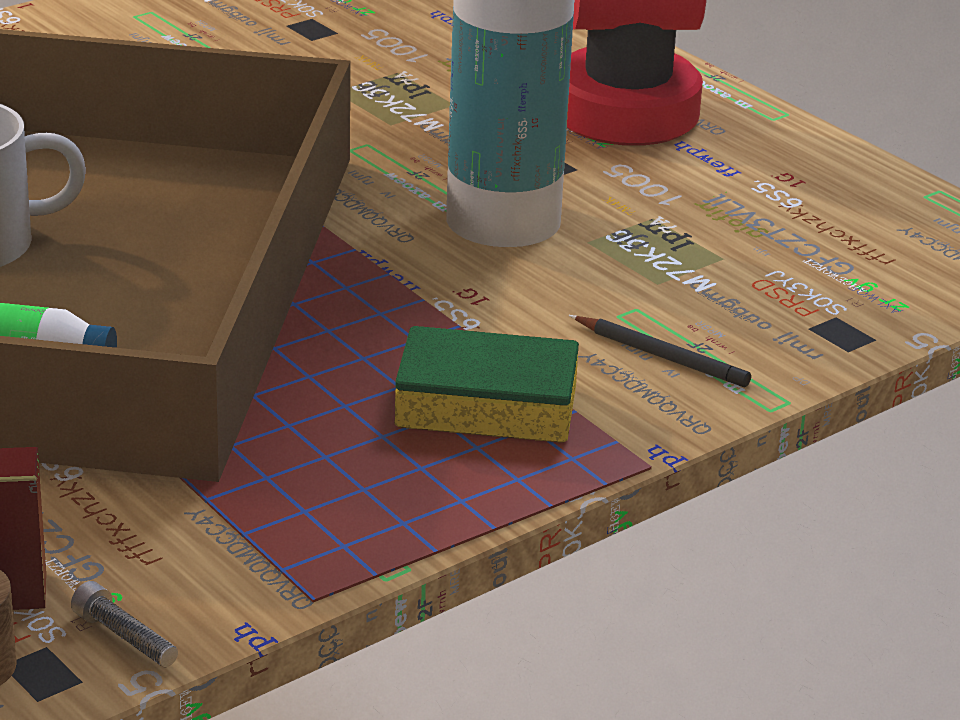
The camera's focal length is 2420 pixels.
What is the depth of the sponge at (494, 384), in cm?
136.0
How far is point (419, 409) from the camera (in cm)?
137.0
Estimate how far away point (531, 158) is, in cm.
154.3
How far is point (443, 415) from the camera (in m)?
1.37
